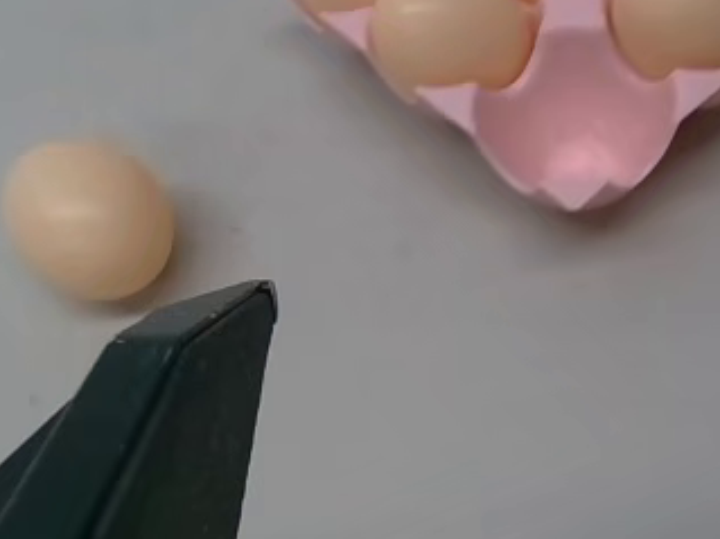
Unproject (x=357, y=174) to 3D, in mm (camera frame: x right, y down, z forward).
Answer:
(0, -26, 247)

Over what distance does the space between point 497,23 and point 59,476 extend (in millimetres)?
184

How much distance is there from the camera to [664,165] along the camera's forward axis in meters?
0.229

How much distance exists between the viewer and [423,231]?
23.0cm

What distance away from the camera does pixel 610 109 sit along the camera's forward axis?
22.2 cm

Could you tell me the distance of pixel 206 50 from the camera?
293mm

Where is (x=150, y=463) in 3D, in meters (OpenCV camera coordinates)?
(-0.015, 0.014, 0.068)

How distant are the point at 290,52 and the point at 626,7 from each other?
0.366 feet

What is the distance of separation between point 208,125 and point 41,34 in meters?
0.087

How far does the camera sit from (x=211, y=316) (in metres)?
0.085

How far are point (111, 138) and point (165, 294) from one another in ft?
0.217

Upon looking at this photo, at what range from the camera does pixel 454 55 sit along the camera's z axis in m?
0.220

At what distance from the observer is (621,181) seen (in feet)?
0.688

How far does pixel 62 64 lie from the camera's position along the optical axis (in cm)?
30.5

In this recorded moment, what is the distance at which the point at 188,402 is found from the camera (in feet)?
0.248

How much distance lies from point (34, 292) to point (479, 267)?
0.115 meters

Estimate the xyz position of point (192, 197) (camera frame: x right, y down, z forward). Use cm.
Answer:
(-4.5, -2.0, 25.3)

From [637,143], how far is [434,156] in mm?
58
